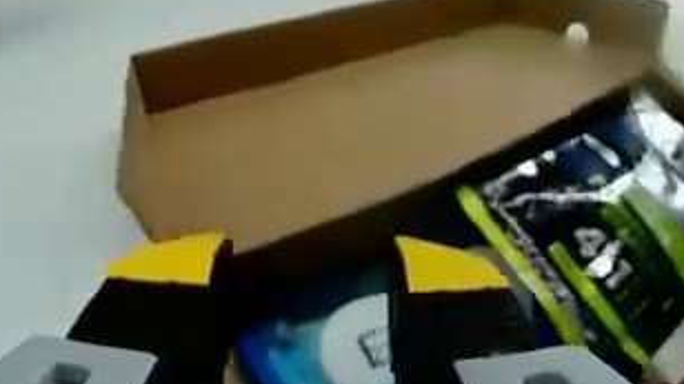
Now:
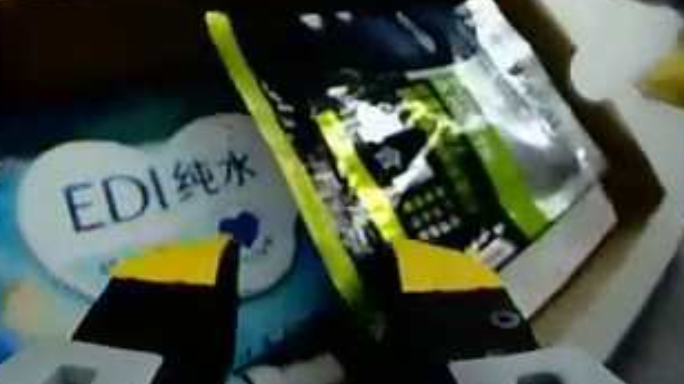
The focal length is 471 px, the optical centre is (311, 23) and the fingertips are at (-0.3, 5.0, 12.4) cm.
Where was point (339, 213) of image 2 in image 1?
[580, 321]
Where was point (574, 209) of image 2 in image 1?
out of view
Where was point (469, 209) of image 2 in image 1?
[657, 286]
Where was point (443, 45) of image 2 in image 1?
[623, 155]
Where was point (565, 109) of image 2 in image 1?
out of view
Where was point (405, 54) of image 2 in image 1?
[597, 174]
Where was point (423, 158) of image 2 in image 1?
[623, 258]
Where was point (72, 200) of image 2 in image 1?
[365, 346]
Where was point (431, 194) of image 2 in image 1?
[632, 284]
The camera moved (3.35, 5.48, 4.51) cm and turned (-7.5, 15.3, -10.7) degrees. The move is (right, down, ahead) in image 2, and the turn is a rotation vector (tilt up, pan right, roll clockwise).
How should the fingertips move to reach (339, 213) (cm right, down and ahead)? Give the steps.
Match in image 1: (580, 321)
Lens distortion: too large to triangulate
Depth ≈ 12.6 cm
Right of the camera ≈ 0.8 cm
Down from the camera ≈ 5.4 cm
Offset = (right, down, depth) - fingertips = (0.8, 5.4, 12.6) - (-0.3, 5.0, 12.4) = (1.1, 0.4, 0.2) cm
Between the fingers? yes
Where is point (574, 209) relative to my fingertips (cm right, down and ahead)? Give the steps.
Match in image 1: out of view, so can't triangulate
Depth ≈ 17.7 cm
Right of the camera ≈ 11.9 cm
Down from the camera ≈ 8.4 cm
Offset = (right, down, depth) - fingertips = (11.9, 8.4, 17.7) - (-0.3, 5.0, 12.4) = (12.2, 3.4, 5.3) cm
Between the fingers? no
